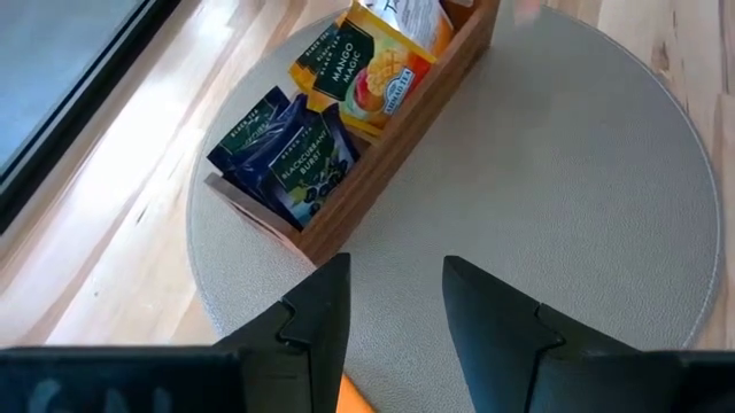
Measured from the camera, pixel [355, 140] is 23.8cm away.
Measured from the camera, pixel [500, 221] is 25.5cm away.
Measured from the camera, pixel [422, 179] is 27.6cm away.
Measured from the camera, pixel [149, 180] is 30.7cm away.
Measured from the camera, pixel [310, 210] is 22.5cm away.
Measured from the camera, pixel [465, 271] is 9.4cm away.
